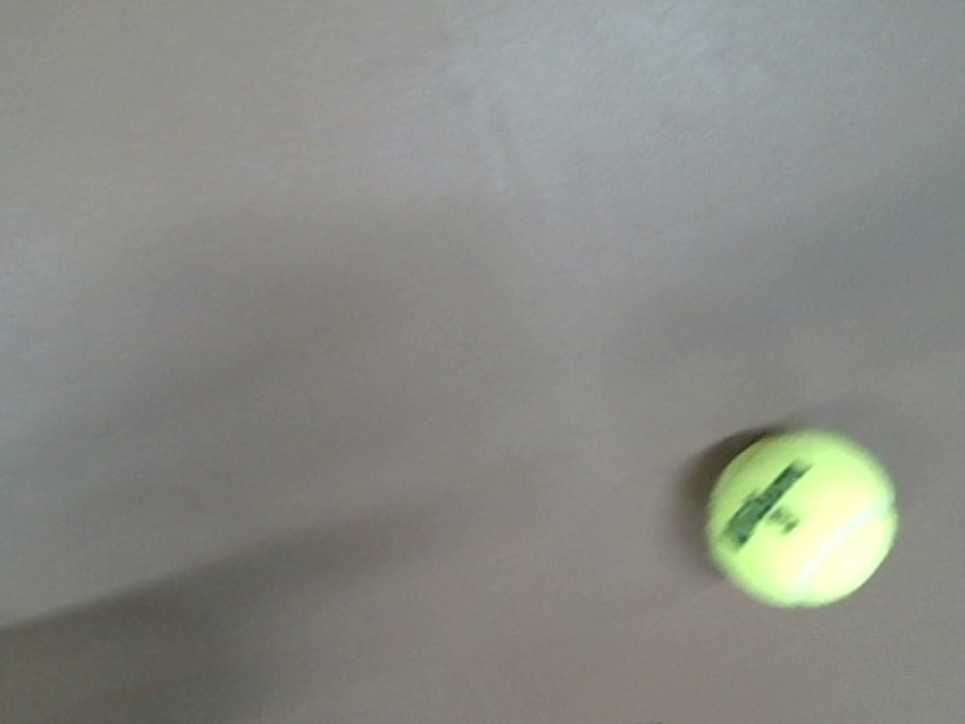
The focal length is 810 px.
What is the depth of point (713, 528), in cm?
33.5
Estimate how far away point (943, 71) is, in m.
0.307
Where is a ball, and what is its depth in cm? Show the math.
Location: (801, 526)
Opposite edges: (803, 430), (803, 606)
Size in pixels = 606 - 430 = 176 px
Actual size: about 7.0 cm
Distance from the camera = focal length * actual size / size in pixels = 810 * 7.0 / 176 = 32.2 cm
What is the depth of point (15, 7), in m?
0.290
